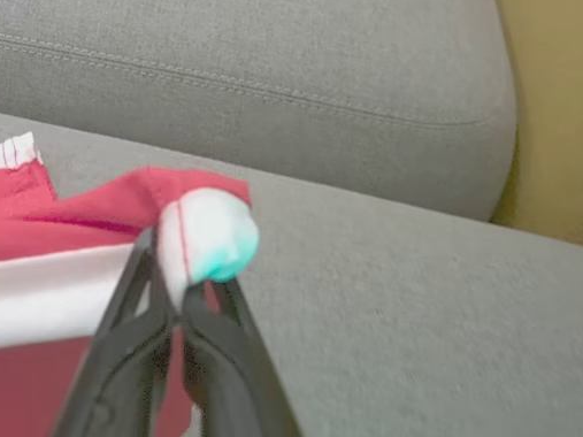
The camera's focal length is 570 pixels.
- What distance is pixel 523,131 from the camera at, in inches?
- ~19.8 inches
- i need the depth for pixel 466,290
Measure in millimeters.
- ~296 millimeters
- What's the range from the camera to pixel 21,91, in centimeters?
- ~39.9 centimeters
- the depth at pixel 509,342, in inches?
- ~11.0 inches
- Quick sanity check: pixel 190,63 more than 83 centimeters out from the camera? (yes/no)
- no
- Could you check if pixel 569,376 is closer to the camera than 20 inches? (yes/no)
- yes
